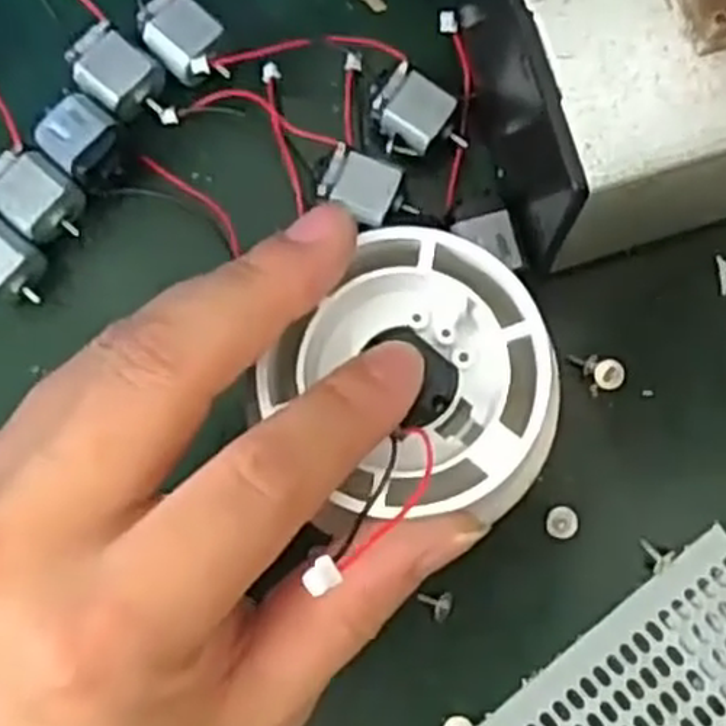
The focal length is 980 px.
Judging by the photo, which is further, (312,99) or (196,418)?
(312,99)

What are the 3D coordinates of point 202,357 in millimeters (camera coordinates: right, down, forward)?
(-26, -1, 166)

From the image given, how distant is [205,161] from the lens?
280 mm

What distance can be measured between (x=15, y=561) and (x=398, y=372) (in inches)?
2.78

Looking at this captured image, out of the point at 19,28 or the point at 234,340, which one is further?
the point at 19,28

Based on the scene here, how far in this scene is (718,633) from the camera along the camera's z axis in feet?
0.814

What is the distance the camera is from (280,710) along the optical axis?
0.180 m

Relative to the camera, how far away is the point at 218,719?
0.176 m

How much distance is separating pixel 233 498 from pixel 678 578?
0.474 ft

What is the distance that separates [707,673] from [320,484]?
14.0cm

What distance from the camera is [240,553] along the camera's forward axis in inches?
6.17

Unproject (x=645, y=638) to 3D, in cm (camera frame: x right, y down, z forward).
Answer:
(7.4, 7.2, 25.1)

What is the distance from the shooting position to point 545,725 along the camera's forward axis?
25.0 cm

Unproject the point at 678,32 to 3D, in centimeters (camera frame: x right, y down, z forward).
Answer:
(6.3, -6.6, 19.0)

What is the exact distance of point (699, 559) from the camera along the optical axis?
252mm

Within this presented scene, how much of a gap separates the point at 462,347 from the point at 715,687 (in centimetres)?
12.4

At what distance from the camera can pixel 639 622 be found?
9.90 inches

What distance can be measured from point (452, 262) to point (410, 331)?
1.7 cm

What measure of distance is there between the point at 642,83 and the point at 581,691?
0.153 m

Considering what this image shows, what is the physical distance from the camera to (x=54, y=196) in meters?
0.271
